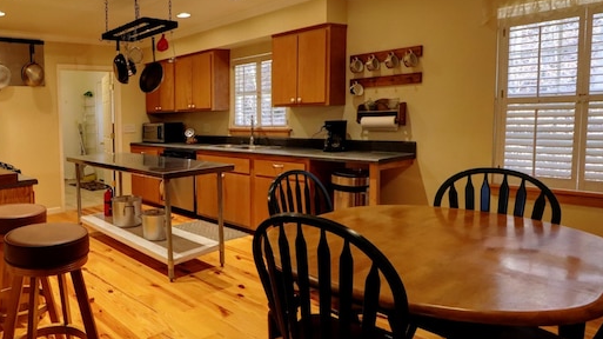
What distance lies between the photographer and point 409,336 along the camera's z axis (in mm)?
1861

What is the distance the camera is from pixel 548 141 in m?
2.90

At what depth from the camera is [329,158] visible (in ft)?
11.5

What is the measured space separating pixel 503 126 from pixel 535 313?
2.33 meters

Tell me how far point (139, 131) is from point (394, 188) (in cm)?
405

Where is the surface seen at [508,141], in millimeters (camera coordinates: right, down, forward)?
(1446, -196, 3071)

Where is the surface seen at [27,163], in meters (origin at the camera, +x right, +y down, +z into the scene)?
(-3.43, -0.08, 5.26)

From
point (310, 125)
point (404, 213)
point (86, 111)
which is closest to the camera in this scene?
point (404, 213)

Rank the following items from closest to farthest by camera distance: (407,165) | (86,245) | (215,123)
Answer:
(86,245), (407,165), (215,123)

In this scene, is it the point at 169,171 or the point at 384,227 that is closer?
the point at 384,227

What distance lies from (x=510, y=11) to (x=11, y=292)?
3.27 meters

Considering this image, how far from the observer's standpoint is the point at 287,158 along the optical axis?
12.6ft

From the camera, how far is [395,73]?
11.9ft

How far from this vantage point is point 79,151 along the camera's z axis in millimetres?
7979

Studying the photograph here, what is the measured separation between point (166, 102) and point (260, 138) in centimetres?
173

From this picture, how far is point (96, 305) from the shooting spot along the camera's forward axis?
270 centimetres

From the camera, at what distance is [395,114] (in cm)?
360

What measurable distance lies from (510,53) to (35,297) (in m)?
3.10

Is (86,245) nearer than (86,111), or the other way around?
(86,245)

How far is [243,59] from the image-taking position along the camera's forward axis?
510cm

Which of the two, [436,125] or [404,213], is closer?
[404,213]

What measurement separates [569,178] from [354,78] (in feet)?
6.12

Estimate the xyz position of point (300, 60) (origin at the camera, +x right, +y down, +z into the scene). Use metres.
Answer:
(-0.01, -1.03, 4.06)
